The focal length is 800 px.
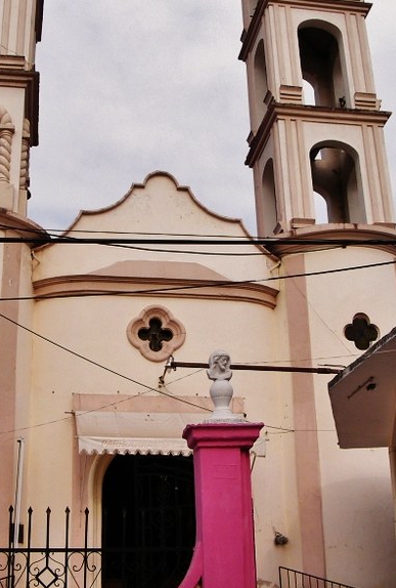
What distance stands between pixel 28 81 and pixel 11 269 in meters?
4.43

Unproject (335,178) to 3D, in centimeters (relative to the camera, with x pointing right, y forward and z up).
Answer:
(332, 1952, 280)

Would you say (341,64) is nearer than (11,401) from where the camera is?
No

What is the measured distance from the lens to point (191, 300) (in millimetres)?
15588

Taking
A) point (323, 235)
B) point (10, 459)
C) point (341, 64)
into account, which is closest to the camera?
point (10, 459)

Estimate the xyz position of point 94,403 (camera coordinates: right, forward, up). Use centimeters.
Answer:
(-187, 1439, -197)

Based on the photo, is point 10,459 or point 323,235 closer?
point 10,459

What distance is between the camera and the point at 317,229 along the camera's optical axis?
53.0ft

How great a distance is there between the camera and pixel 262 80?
67.2ft

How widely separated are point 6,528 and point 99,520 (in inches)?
72.5

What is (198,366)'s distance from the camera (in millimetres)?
13769

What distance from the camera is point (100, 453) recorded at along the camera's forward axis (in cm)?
1340

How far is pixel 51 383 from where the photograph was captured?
14492 mm

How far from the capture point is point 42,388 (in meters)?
14.5

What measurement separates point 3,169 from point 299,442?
25.1 feet

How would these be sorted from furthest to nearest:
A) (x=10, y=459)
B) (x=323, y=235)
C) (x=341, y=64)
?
(x=341, y=64)
(x=323, y=235)
(x=10, y=459)

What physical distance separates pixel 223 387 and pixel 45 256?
29.7 feet

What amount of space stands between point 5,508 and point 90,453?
1.65 metres

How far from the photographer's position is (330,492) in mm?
14626

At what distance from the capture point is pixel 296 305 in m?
15.8

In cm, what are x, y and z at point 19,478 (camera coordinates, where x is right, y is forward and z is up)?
(-300, 1335, -311)

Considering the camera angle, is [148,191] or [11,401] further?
[148,191]

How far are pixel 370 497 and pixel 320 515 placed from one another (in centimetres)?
108
